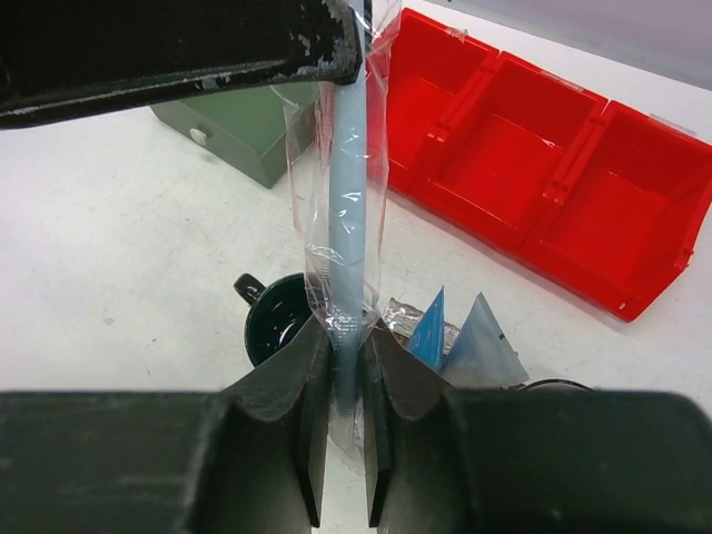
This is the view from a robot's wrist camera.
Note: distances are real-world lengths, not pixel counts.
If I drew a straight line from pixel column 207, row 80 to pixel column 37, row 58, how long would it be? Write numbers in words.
Thirty-two millimetres
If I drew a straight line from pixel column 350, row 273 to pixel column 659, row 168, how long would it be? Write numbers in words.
Four hundred sixty-five millimetres
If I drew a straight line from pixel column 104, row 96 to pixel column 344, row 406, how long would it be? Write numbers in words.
Ninety-seven millimetres
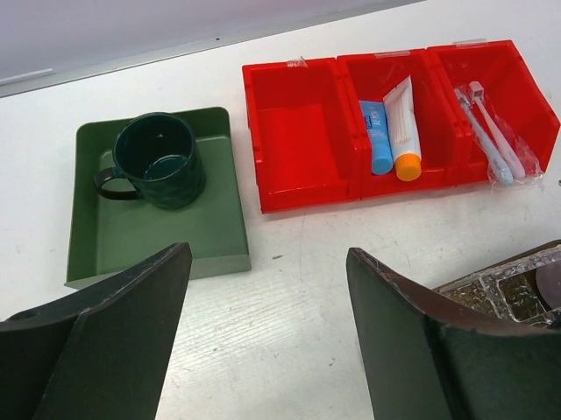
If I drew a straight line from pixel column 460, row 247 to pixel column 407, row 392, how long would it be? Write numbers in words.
Three hundred ninety-three millimetres
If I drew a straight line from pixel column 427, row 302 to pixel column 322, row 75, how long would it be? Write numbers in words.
Four hundred eight millimetres
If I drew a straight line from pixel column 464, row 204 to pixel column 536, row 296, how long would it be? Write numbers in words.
One hundred thirty-two millimetres
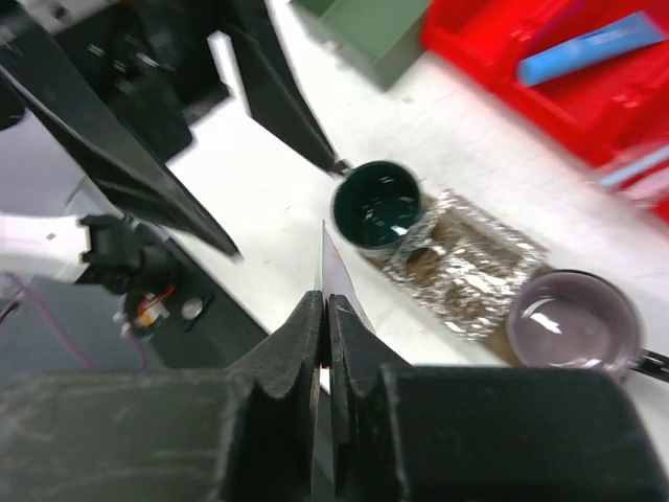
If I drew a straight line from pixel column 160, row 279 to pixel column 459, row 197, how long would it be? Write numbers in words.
Four hundred nineteen millimetres
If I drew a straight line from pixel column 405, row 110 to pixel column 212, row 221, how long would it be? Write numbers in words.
Four hundred millimetres
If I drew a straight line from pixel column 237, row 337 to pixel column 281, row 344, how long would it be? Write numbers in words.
Four hundred seventy-four millimetres
